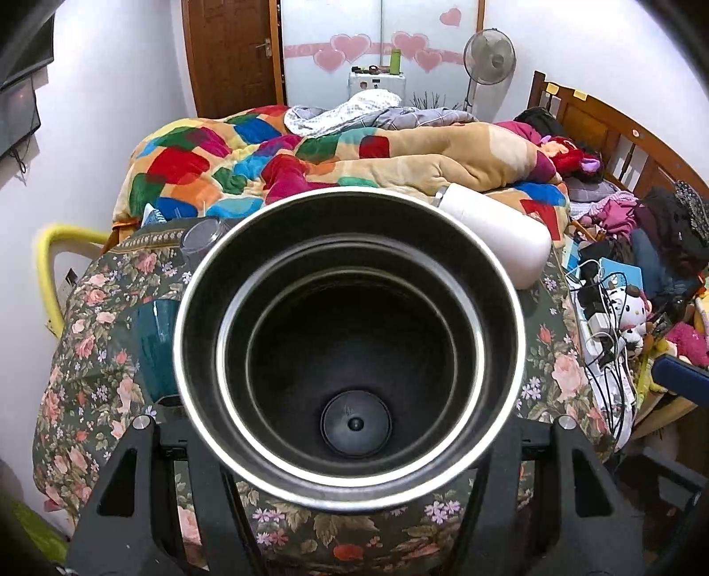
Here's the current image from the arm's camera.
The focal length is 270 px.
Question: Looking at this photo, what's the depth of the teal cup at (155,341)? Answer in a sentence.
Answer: The teal cup at (155,341) appears at a camera distance of 185 mm.

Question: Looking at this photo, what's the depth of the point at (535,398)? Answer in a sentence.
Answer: The point at (535,398) appears at a camera distance of 206 mm.

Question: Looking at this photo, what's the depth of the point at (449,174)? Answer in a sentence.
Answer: The point at (449,174) appears at a camera distance of 564 mm.

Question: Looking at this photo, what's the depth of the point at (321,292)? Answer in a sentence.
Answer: The point at (321,292) appears at a camera distance of 113 mm.

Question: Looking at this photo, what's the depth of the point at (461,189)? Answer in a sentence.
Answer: The point at (461,189) appears at a camera distance of 264 mm.

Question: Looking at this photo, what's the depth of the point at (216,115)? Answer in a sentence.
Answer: The point at (216,115) appears at a camera distance of 2013 mm.

